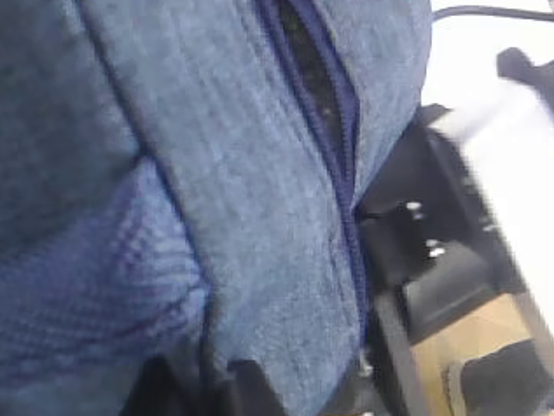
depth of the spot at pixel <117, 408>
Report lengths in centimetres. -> It's roughly 12.1 centimetres from the lens.
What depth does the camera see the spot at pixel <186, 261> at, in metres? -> Depth: 0.105 metres.
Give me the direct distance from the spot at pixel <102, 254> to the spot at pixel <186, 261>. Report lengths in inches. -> Somewhere around 0.4 inches.
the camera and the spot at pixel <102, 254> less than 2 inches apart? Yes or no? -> no
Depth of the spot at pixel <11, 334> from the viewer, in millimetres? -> That's 104 millimetres.
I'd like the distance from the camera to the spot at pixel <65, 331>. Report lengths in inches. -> It's roughly 4.1 inches from the lens.
